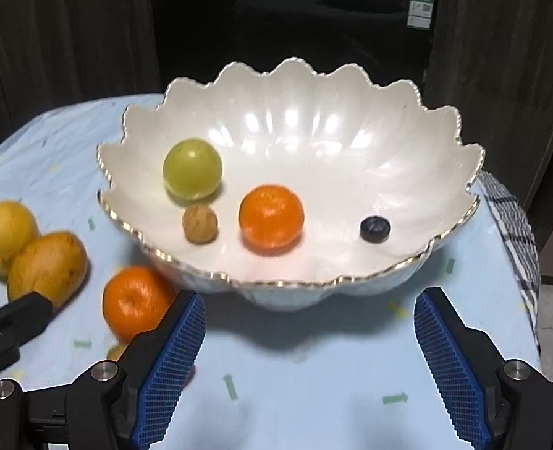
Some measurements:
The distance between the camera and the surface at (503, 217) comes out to 290 mm.
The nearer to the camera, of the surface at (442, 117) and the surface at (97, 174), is the surface at (442, 117).
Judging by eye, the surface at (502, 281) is 230 mm from the camera.
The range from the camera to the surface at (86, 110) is 446 mm.
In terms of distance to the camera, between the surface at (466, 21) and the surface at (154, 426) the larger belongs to the surface at (466, 21).
